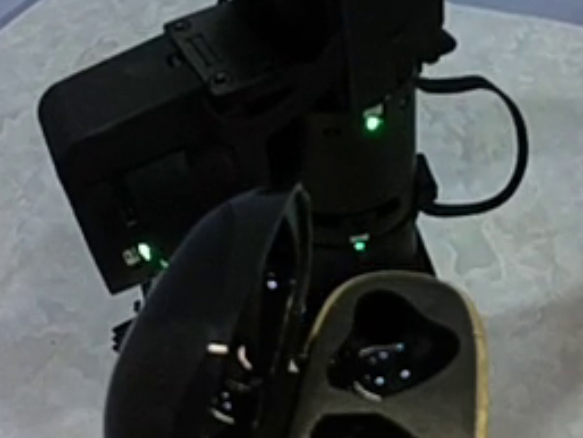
what depth is the spot at (452, 3) at
Use cm. Number only. -> 79.1
Find the depth of the spot at (75, 107). Use cm. Number only. -> 22.0
Say which is more distant from the camera: the spot at (468, 234) or the spot at (563, 337). -> spot at (468, 234)
From this vantage point, how far off is the spot at (37, 302) (cm)? Number only. -> 46.6
In this picture, how far from the camera is the spot at (266, 139) (cm)? Number only. -> 24.0
Depth reading at the spot at (502, 80) (cm)? Number only. -> 61.9
I need the actual distance from the spot at (563, 337) to the spot at (452, 3), not the on-screen one. Use cm. Number only. -> 47.5
